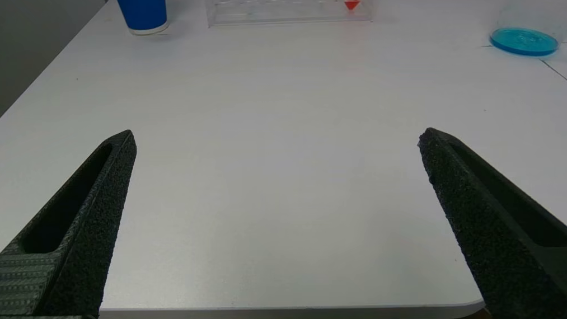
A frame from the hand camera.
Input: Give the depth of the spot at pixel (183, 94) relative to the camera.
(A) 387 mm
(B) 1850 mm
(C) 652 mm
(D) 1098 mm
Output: A
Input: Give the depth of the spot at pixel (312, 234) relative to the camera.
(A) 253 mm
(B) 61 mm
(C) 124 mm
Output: A
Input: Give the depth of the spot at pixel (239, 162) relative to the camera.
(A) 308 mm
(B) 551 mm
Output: A
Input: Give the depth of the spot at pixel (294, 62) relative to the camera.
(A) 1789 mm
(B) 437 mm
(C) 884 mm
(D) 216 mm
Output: B
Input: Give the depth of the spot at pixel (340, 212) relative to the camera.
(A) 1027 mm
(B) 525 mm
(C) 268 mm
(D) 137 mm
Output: C
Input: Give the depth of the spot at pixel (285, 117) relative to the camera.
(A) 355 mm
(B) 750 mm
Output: A
